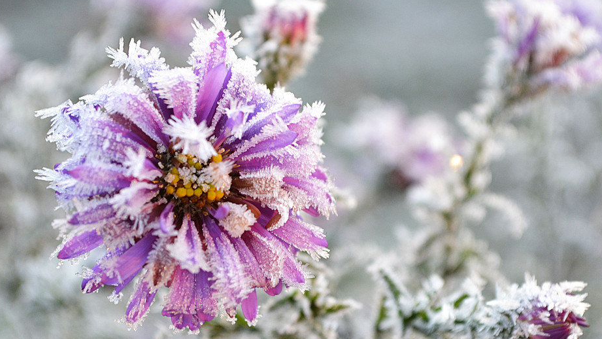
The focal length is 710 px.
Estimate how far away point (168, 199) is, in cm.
9.1
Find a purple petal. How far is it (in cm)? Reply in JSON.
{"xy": [224, 262], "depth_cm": 8.7}
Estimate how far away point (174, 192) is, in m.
0.09
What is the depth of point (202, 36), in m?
0.09
